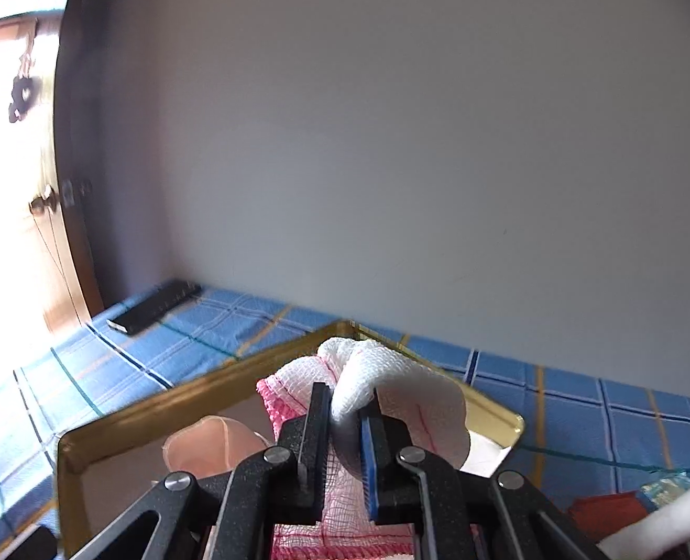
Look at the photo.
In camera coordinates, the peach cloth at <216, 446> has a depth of 16.4 cm.
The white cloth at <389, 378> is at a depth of 10.0 cm.
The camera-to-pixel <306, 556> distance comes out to 7.3 cm.
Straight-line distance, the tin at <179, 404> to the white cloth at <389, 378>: 18.2 cm.
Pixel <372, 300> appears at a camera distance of 36.5 cm.
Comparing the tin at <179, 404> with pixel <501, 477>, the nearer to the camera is pixel <501, 477>.
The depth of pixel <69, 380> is 26.1 cm.
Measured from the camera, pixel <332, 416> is 9.9 cm away.
